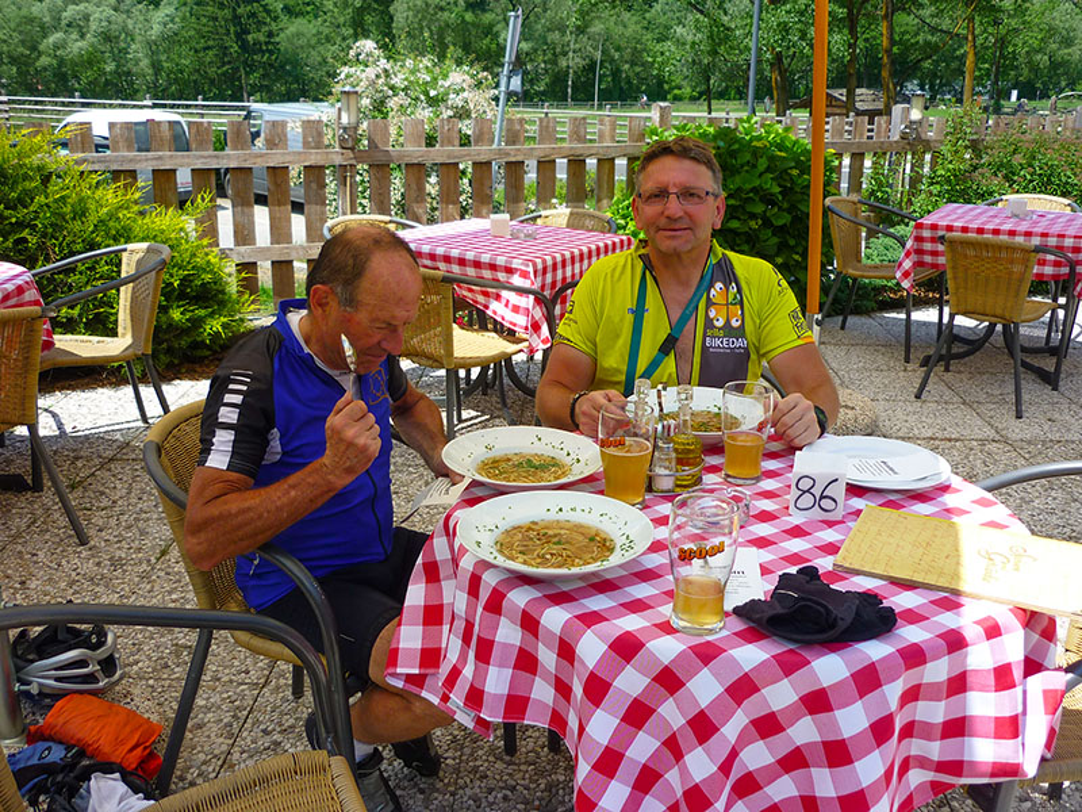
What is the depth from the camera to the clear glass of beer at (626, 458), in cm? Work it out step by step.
Edge pixels: (632, 397), (624, 502)
Physical size across the line of sight ≈ 16.3 cm
Size in pixels = √((632 - 624)² + (502 - 397)²) = 105 px
Focal length ≈ 1030 px
Depth = focal length × physical size / size in pixels = 1030 × 16.3 / 105 = 159.9 cm
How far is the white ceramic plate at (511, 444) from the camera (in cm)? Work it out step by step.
Edge pixels: (444, 462), (600, 454)
Physical size across the line of sight ≈ 26.2 cm
Size in pixels = √((600 - 444)² + (462 - 454)²) = 156 px
Depth = focal length × physical size / size in pixels = 1030 × 26.2 / 156 = 173.0 cm
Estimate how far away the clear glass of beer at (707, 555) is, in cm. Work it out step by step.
Edge pixels: (707, 491), (693, 634)
Physical size across the line of sight ≈ 17.6 cm
Size in pixels = √((707 - 693)² + (634 - 491)²) = 144 px
Depth = focal length × physical size / size in pixels = 1030 × 17.6 / 144 = 125.9 cm
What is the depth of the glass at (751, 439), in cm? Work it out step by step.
Edge pixels: (747, 381), (747, 485)
Physical size across the line of sight ≈ 17.0 cm
Size in pixels = 485 - 381 = 104 px
Depth = focal length × physical size / size in pixels = 1030 × 17.0 / 104 = 168.4 cm
